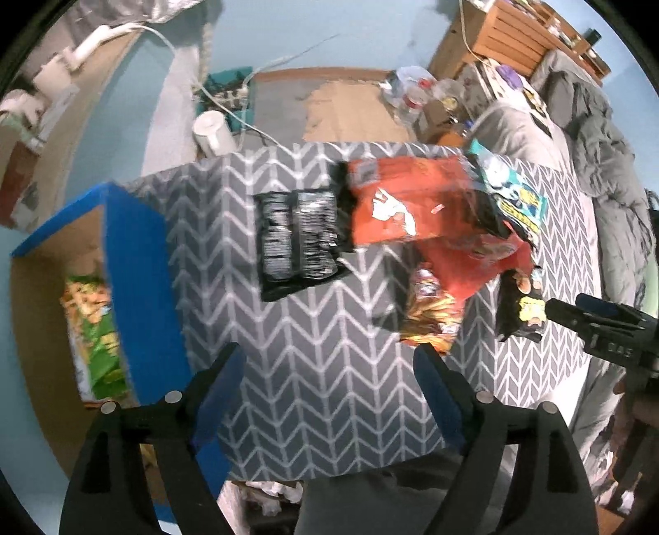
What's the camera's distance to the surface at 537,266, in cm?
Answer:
The surface at 537,266 sits about 26.2cm away.
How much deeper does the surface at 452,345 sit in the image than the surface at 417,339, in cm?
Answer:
4.4cm, approximately.
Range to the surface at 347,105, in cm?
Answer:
The camera is 103.6cm from the surface at 347,105.
